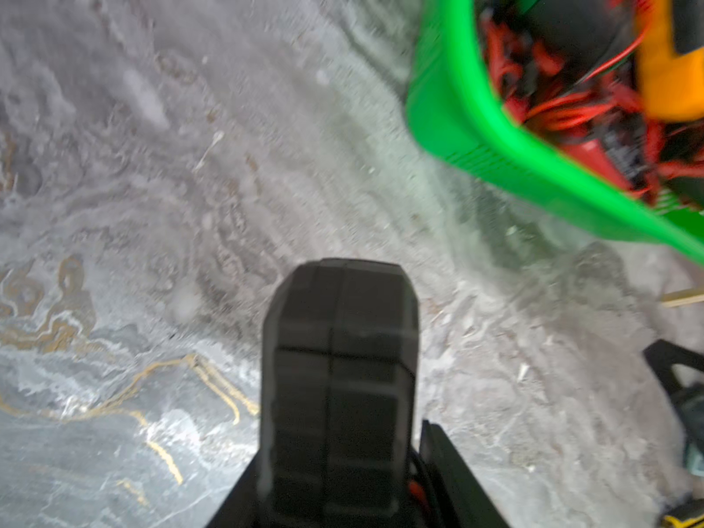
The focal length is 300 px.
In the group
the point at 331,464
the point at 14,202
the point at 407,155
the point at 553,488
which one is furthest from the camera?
the point at 553,488

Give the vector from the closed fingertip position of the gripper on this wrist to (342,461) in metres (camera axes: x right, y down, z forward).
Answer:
(-0.003, -0.018, -0.039)

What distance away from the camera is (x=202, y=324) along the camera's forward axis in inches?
7.04

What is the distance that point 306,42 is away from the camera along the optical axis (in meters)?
0.210

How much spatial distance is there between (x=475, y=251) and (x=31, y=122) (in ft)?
0.994

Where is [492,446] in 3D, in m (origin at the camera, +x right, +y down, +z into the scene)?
(0.130, 0.158, 0.269)

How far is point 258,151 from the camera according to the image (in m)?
0.195

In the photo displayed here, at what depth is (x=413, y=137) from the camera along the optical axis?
0.244 metres

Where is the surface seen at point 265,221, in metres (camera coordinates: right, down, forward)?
(-0.057, -0.026, 0.195)

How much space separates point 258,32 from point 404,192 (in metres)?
0.143

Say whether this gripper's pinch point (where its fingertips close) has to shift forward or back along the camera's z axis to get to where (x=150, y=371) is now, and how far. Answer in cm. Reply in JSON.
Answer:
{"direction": "forward", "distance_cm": 7.3}

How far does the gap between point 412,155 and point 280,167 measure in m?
0.109

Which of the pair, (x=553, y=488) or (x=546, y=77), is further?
(x=553, y=488)

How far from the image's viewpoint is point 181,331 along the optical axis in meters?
0.174

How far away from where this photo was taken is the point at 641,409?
14.74 inches

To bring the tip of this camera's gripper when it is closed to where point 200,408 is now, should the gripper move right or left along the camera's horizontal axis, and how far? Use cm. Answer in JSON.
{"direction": "left", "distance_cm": 9.2}

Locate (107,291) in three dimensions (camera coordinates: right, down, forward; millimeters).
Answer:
(-132, 14, 161)

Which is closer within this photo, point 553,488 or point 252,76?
point 252,76

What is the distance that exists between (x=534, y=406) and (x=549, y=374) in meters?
0.036

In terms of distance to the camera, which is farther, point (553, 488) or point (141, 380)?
point (553, 488)

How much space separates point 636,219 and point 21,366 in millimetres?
369

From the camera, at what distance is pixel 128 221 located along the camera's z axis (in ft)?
0.545

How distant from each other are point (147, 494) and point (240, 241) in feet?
0.473

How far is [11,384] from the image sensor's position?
14.5 centimetres

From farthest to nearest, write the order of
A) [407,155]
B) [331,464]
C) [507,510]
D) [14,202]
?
1. [507,510]
2. [407,155]
3. [14,202]
4. [331,464]

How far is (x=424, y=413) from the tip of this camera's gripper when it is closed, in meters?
0.169

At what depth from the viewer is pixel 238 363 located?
18.6 cm
